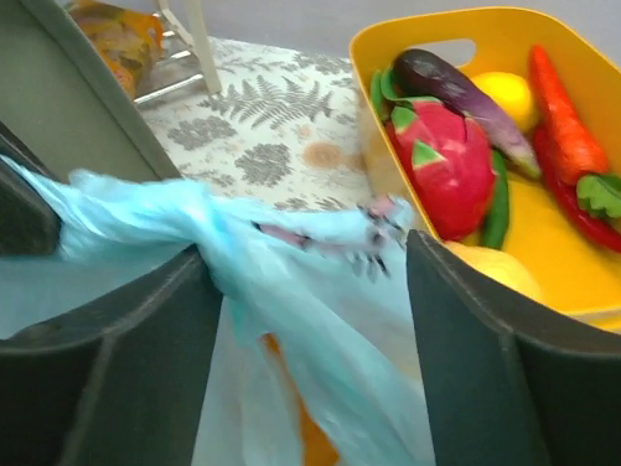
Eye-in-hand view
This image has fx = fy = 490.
How far are the fingers' ends from the bag @ 310,279?
=> 1.9 cm, roughly.
